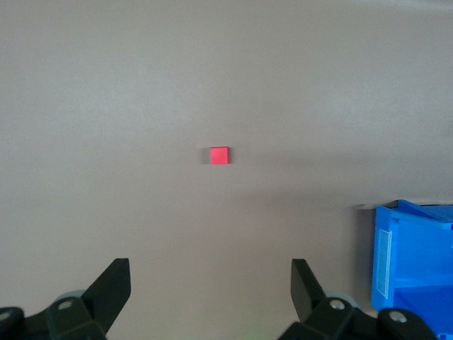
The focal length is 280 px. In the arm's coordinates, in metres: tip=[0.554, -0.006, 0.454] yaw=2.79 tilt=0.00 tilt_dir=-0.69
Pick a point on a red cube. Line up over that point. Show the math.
Red cube: pixel (219, 152)
Going straight down, the gripper lands at: (225, 183)
Error right in the picture ≈ -0.009 m
Error up in the picture ≈ 0.069 m
Picture right, in the arm's axes = (cos(yaw), sin(yaw)) = (cos(2.79), sin(2.79)) = (-0.939, 0.344)
Picture up, in the arm's axes = (-sin(yaw), cos(yaw)) = (-0.344, -0.939)
Move = error right · picture right + error up · picture up = -0.009 · (-0.939, 0.344) + 0.069 · (-0.344, -0.939) = (-0.015, -0.068) m
Goal = tip + move = (0.554, -0.006) + (-0.015, -0.068) = (0.539, -0.074) m
Distance to move = √((-0.015)² + (-0.068)²) = 0.070 m
Lined up before the move (within 0.02 m)? 0.070 ≥ 0.02, so no
